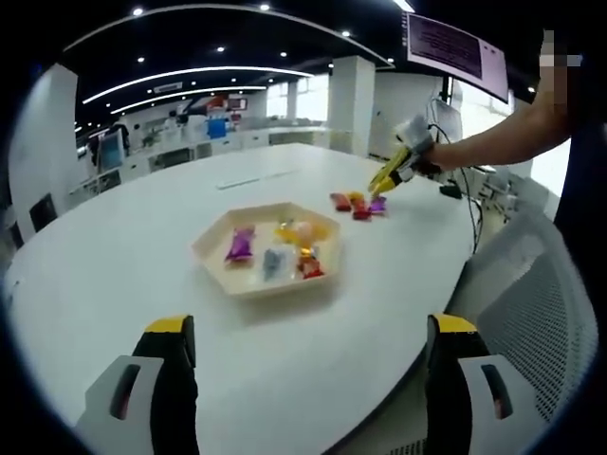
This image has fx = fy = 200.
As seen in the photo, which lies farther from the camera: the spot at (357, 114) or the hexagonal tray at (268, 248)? the spot at (357, 114)
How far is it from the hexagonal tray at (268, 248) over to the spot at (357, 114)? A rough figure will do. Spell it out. one hundred seventy-nine inches
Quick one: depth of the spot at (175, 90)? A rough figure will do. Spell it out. one hundred fifty-six inches
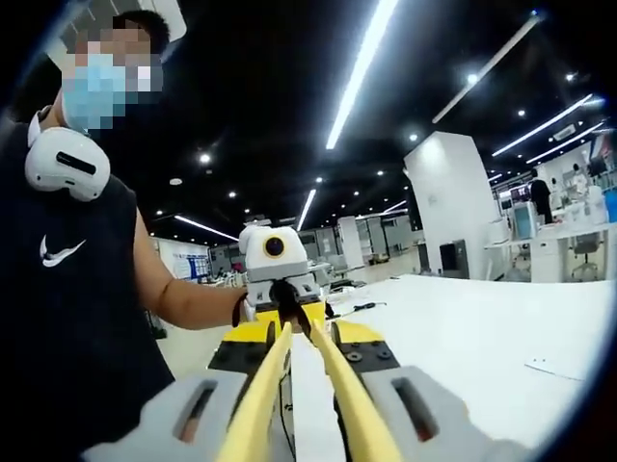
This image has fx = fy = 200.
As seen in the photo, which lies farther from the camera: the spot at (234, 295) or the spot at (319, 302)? the spot at (234, 295)
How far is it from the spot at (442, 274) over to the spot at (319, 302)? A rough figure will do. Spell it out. one hundred twenty-seven inches
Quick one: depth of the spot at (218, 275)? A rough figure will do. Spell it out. two hundred sixteen inches
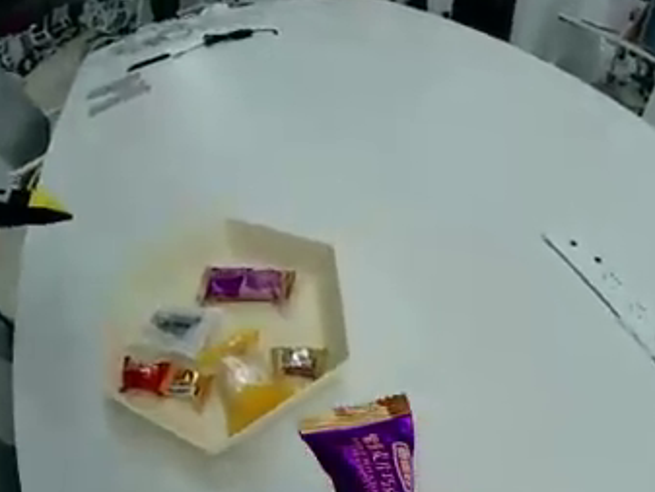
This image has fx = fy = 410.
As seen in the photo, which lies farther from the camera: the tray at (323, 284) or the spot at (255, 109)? the spot at (255, 109)
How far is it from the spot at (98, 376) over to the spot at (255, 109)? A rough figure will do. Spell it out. nineteen inches
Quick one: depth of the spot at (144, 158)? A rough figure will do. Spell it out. twenty-two inches
